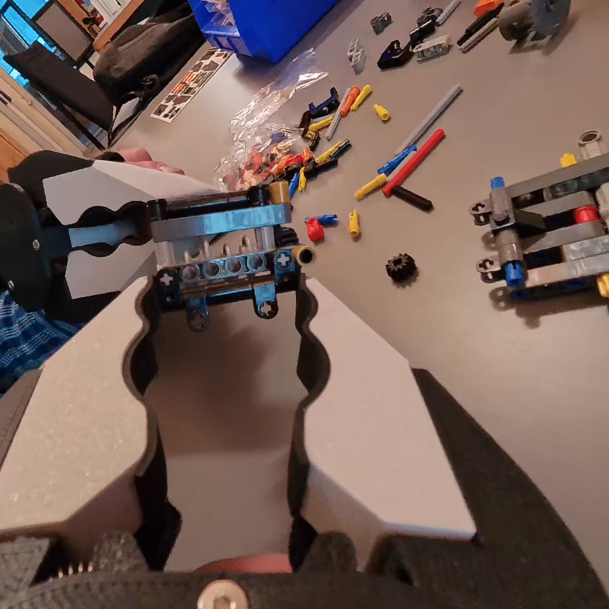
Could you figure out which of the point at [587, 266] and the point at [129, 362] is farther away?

point at [587, 266]

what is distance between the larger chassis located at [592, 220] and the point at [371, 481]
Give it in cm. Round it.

15

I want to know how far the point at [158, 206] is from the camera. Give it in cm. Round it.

15

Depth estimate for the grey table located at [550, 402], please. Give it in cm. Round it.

15

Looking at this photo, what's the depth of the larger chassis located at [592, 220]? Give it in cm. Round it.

17

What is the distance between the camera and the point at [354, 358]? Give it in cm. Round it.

10

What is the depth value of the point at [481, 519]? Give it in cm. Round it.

7

